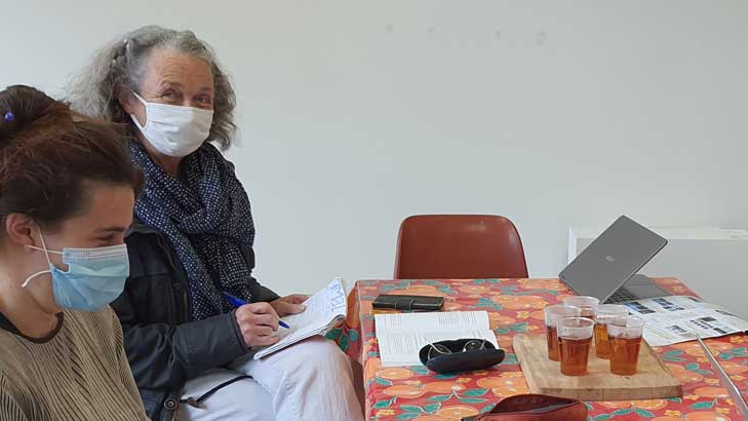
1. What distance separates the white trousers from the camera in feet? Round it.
Approximately 8 feet.
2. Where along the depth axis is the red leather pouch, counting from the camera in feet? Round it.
About 6 feet.
